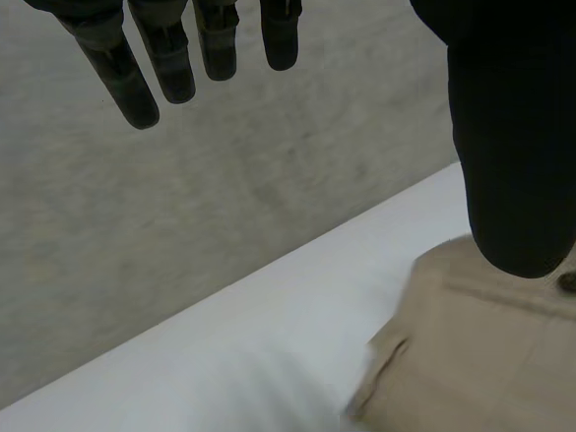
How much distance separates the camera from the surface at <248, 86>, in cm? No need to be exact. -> 61
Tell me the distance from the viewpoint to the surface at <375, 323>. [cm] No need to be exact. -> 38
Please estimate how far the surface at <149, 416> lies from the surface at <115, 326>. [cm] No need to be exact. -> 21
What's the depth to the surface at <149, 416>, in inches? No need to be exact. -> 15
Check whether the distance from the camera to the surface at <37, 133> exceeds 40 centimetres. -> yes
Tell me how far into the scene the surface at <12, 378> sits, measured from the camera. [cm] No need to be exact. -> 52
